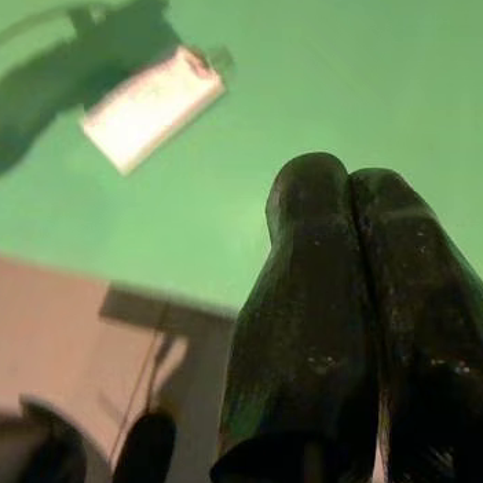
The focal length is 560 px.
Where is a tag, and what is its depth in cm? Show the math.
Pixel: (153, 108)
Endpoints: (99, 150), (222, 48)
Size in the image = sqrt((222 - 99)^2 + (150 - 48)^2) = 160 px
True size ≈ 9.6 cm
Depth = focal length * true size / size in the image = 560 * 9.6 / 160 = 33.6 cm
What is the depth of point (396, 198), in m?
0.079
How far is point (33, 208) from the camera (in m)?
0.313
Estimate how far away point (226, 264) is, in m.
0.270
